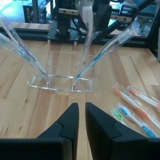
Work out how far left or right the cup @ (62, 82) is from the claw. Measure in cm. Format: JSON Use signs: + is right. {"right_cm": -3.2}
What's the approach distance from the fingertips to the cup @ (62, 82) (cm)? Format: JSON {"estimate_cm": 28.7}
